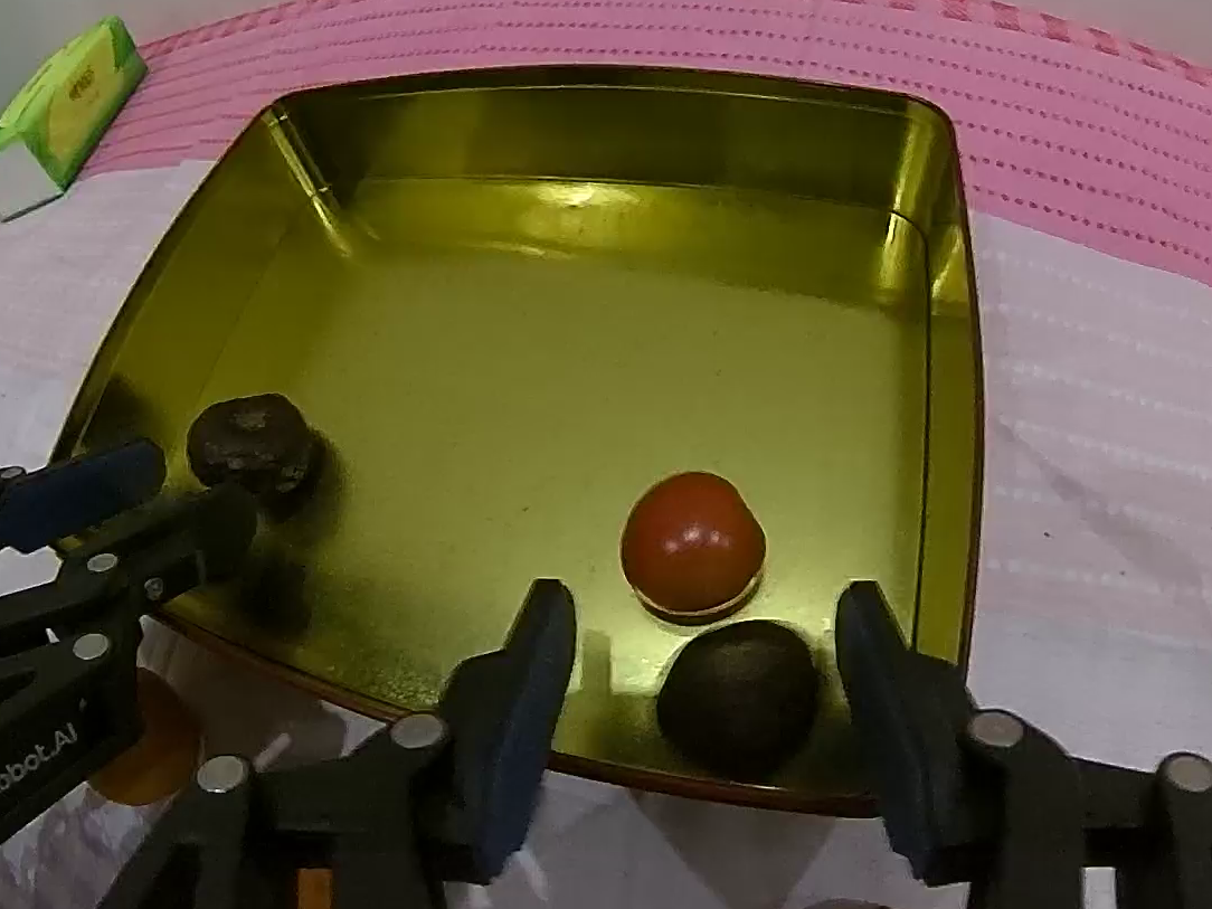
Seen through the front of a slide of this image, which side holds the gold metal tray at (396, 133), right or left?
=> left
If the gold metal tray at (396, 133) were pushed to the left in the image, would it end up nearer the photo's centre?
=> no
